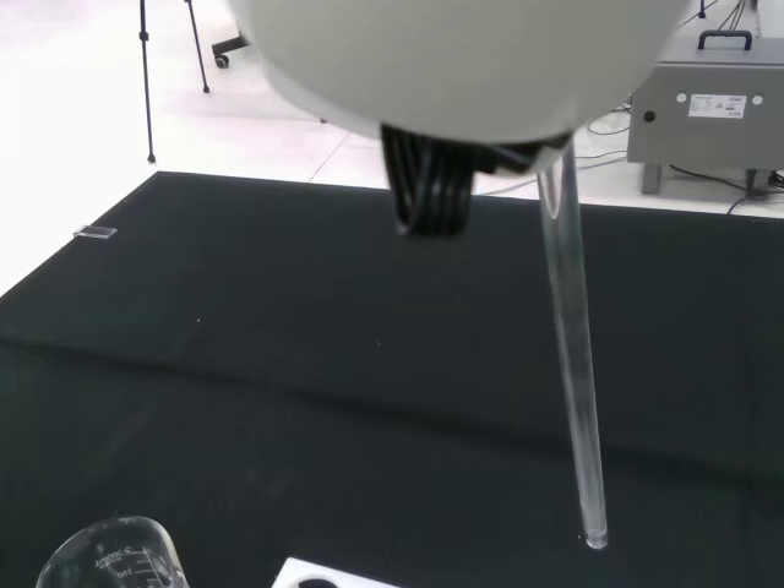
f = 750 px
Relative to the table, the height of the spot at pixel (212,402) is 0 cm.
